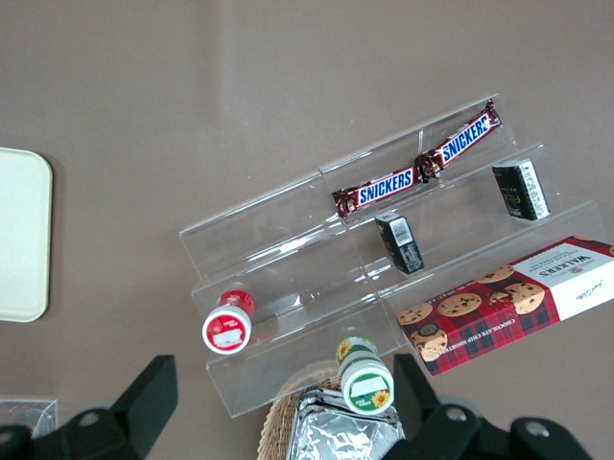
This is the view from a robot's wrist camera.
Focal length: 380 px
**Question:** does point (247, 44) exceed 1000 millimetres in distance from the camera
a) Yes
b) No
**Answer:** b

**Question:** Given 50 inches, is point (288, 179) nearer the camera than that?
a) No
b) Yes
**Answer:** b

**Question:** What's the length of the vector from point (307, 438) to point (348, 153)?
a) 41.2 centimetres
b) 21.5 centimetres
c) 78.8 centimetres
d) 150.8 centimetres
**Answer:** a

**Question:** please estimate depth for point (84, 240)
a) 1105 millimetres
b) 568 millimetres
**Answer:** b

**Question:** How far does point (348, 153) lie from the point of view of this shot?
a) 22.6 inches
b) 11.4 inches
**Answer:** a

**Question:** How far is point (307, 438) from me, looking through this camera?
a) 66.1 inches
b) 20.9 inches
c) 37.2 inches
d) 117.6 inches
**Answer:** b

